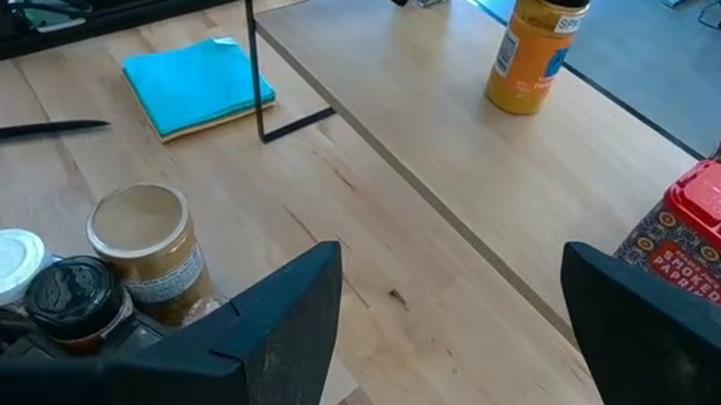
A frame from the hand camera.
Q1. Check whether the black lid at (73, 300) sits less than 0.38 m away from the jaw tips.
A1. yes

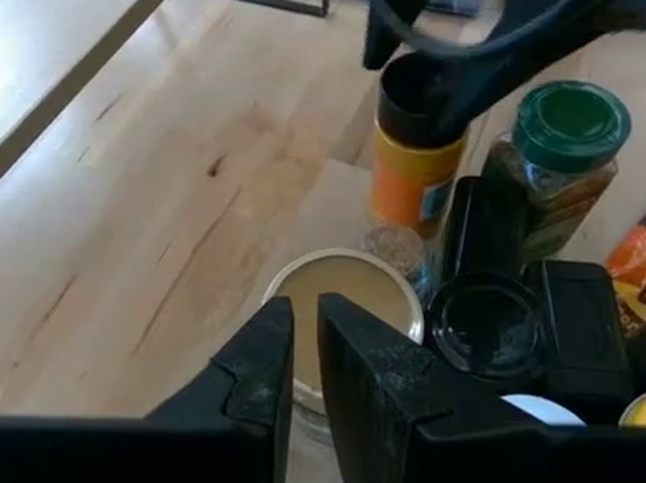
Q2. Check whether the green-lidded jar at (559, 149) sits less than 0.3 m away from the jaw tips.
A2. yes

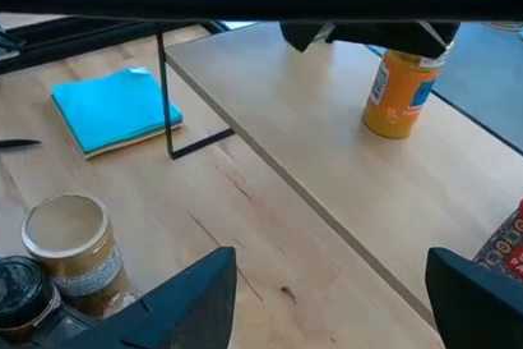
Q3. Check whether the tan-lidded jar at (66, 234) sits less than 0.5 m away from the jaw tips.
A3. yes

